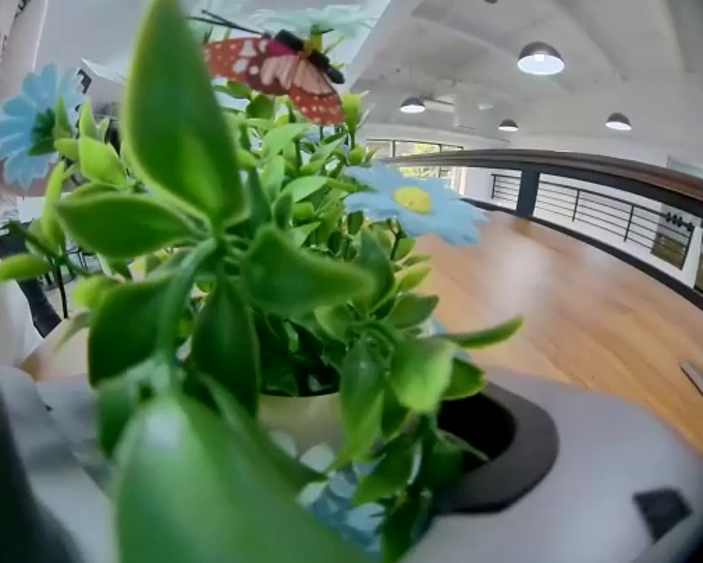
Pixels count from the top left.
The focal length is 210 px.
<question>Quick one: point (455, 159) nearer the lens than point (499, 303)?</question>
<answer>no</answer>
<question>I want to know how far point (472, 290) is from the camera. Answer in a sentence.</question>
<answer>The distance from the camera to point (472, 290) is 9.4 in.</answer>
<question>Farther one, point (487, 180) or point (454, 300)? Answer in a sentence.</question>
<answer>Of point (487, 180) and point (454, 300), the camera is farther from point (487, 180).</answer>
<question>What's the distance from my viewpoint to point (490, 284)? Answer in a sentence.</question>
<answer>The camera is separated from point (490, 284) by 9.7 in.</answer>
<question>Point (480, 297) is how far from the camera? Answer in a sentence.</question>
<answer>The range from the camera to point (480, 297) is 8.9 in.</answer>
